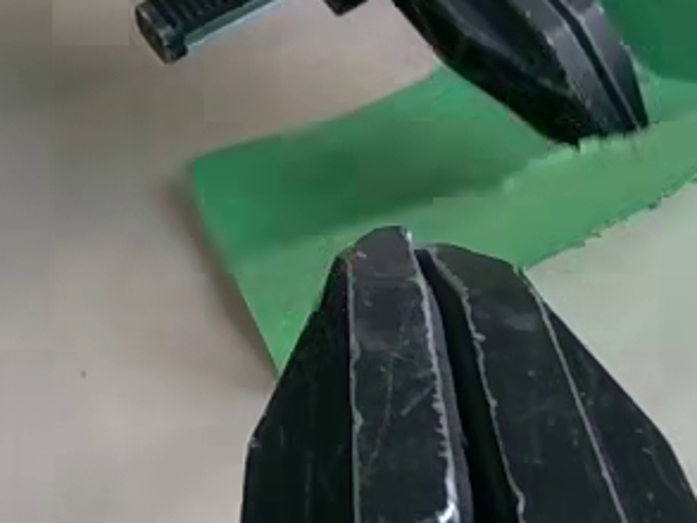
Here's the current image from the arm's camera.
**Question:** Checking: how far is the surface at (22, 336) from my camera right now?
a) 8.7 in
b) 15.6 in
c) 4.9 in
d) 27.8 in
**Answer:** a) 8.7 in

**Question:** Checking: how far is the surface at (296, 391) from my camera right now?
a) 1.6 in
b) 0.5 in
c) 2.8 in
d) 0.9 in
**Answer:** c) 2.8 in

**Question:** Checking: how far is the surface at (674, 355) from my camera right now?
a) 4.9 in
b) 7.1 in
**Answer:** b) 7.1 in

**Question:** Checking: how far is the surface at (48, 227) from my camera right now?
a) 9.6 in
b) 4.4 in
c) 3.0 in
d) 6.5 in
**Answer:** a) 9.6 in

